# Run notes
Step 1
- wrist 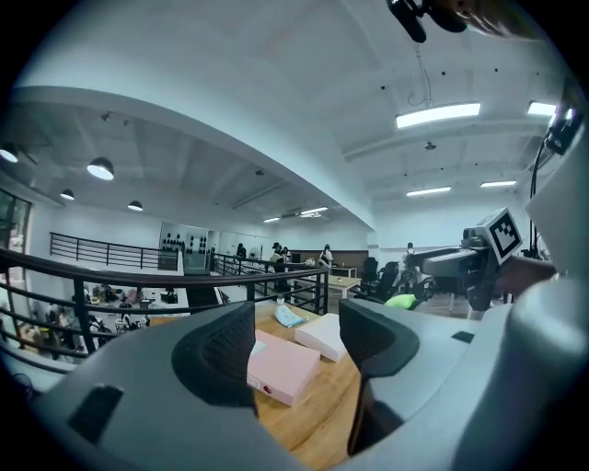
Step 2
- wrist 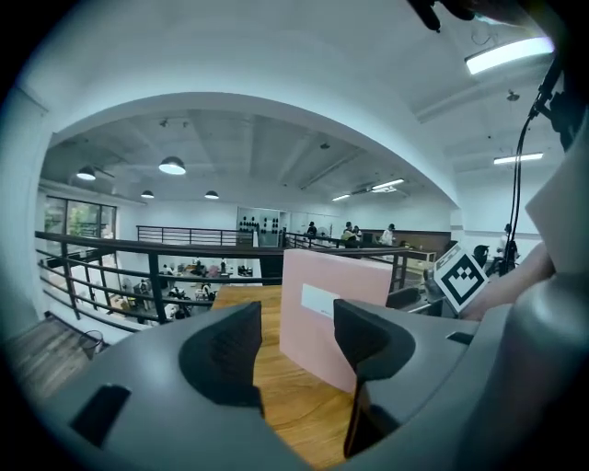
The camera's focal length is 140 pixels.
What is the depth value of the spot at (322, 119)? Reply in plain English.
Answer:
The spot at (322, 119) is at a depth of 1.01 m.
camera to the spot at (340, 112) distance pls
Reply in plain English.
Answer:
In camera coordinates, the spot at (340, 112) has a depth of 1.04 m.
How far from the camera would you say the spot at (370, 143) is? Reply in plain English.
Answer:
From where the picture was taken, the spot at (370, 143) is about 1.24 m away.
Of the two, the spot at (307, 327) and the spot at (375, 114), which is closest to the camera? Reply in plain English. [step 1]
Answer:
For the spot at (307, 327) versus the spot at (375, 114), closer to the camera is the spot at (307, 327).
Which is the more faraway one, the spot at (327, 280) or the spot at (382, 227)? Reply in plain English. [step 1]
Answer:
Of the spot at (327, 280) and the spot at (382, 227), the more distant from the viewpoint is the spot at (382, 227).
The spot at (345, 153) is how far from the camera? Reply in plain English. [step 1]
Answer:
The spot at (345, 153) is at a depth of 2.81 m.
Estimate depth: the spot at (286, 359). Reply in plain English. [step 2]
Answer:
The distance between the lens and the spot at (286, 359) is 0.32 m.
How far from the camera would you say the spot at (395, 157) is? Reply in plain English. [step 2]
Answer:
The distance between the lens and the spot at (395, 157) is 1.40 m.
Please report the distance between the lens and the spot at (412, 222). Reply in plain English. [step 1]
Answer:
In camera coordinates, the spot at (412, 222) has a depth of 4.00 m.
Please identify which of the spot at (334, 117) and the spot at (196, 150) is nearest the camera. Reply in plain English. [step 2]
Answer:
Looking at the spot at (334, 117) and the spot at (196, 150), what sits nearer the lens is the spot at (334, 117).
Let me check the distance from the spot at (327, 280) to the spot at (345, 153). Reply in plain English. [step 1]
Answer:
From the spot at (327, 280) to the spot at (345, 153) it is 2.75 m.
